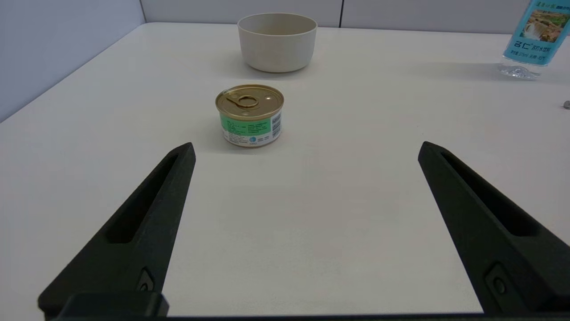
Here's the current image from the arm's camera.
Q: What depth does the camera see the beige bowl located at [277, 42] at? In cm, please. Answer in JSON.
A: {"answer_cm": 37.2}
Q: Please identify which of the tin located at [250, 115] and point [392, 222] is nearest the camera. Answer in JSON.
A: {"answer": "point [392, 222]"}
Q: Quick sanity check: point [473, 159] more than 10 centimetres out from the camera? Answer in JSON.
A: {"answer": true}
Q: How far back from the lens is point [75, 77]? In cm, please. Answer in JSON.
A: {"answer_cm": 40.4}
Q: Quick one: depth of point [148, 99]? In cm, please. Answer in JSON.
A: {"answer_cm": 36.1}
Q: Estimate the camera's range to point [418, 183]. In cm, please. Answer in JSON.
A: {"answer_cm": 25.8}
